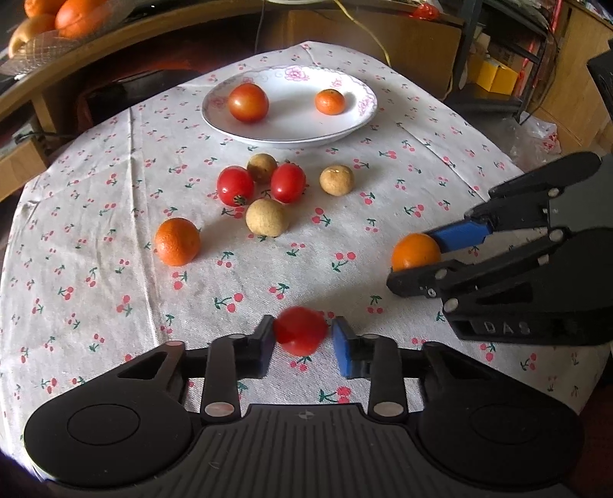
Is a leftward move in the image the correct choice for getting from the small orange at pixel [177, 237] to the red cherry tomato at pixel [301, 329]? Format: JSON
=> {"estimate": "no"}
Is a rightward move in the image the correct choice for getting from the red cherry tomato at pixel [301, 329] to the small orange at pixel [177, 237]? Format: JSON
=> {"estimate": "no"}
